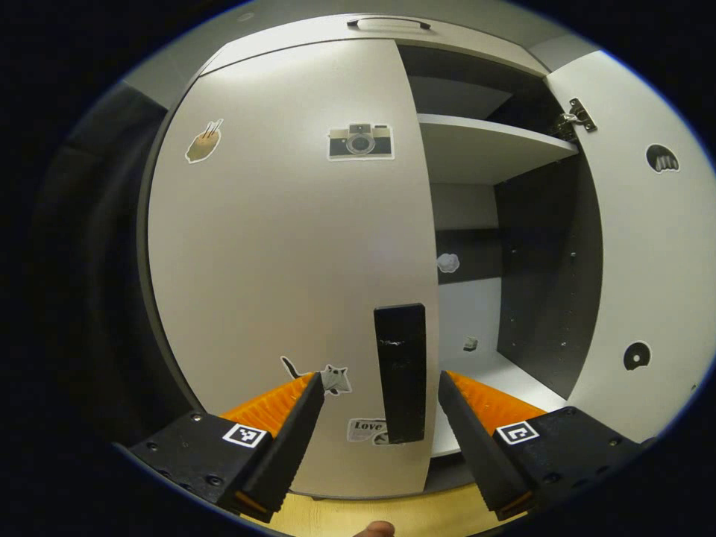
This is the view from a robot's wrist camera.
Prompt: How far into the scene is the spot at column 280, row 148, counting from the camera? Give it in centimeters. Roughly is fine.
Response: Approx. 15 centimeters.

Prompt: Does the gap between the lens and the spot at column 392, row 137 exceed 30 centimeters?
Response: No.

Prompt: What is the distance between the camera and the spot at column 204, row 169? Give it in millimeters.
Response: Approx. 155 millimeters.

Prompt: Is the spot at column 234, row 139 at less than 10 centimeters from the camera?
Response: No.

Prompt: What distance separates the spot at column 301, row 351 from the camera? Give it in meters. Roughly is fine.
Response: Approx. 0.17 meters.

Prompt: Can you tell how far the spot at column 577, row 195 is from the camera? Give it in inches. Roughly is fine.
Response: Approx. 8 inches.

